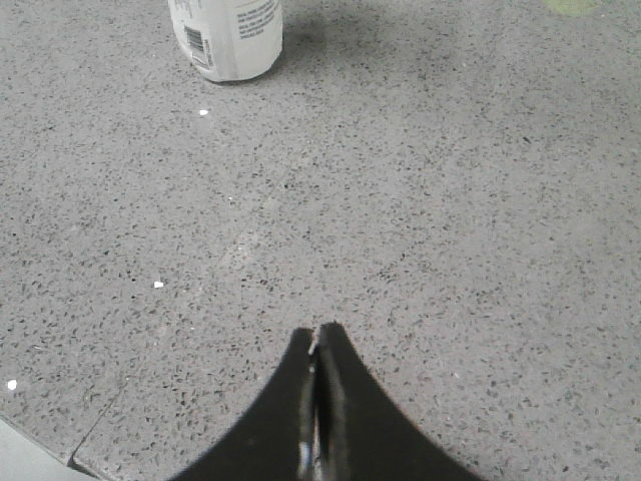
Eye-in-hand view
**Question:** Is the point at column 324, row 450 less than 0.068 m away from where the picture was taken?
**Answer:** No

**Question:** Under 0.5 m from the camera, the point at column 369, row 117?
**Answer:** Yes

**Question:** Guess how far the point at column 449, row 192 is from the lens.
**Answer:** ~0.289 m

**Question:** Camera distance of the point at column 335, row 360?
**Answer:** ~0.095 m

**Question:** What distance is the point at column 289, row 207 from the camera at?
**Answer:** ~0.287 m

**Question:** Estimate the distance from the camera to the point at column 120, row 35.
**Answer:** ~0.391 m

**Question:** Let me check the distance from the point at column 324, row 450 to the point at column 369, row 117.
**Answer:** ~0.260 m

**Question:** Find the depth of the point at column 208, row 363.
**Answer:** ~0.236 m

